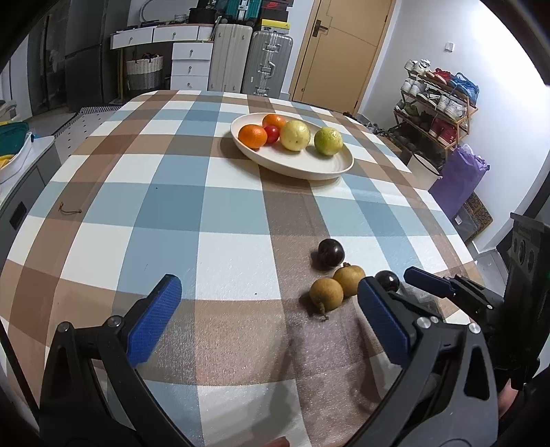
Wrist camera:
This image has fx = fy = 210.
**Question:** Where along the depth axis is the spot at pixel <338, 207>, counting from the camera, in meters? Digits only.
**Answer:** 0.255

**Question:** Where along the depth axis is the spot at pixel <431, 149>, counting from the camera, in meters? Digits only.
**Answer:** 1.261

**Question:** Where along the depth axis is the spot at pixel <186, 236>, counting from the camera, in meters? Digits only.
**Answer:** 0.178

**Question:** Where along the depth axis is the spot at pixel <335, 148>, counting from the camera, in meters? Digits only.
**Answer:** 0.315

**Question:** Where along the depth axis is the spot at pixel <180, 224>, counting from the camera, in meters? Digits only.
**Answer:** 0.185

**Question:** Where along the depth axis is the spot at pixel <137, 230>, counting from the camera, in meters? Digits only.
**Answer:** 0.167

